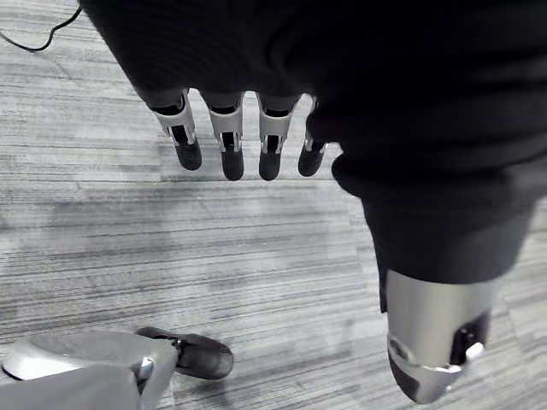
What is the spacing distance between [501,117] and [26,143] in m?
0.71

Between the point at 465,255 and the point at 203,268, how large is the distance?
0.50 m

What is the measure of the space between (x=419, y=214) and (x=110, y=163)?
60.9 cm

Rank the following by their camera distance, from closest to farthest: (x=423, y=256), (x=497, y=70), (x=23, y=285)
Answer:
(x=497, y=70) → (x=423, y=256) → (x=23, y=285)

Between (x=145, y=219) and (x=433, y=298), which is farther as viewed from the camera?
(x=145, y=219)

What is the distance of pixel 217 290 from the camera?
1.717 ft

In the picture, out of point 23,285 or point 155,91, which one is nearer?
point 155,91

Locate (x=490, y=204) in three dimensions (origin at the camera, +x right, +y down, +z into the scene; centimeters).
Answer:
(5.9, -0.3, 7.3)

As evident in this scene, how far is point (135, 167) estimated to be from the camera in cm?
54.7

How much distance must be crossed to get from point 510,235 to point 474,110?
41mm

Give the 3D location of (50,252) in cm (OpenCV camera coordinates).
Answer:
(-40.9, 6.7, 46.1)

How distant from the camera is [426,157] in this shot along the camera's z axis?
0.247 feet

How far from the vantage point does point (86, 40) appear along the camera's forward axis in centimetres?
59.8

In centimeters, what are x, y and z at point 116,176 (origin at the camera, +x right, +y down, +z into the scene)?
(-33.6, -7.8, 53.1)

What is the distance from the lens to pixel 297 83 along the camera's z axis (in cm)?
7.0

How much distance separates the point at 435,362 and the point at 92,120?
0.69 meters

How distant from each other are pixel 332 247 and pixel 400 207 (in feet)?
1.82

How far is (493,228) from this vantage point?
7.8 cm

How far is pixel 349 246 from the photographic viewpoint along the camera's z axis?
0.64 m

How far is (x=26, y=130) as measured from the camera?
1.652 feet

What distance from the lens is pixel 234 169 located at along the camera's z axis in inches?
6.94

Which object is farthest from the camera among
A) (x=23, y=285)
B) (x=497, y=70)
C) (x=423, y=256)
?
(x=23, y=285)

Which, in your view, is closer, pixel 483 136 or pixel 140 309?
pixel 483 136
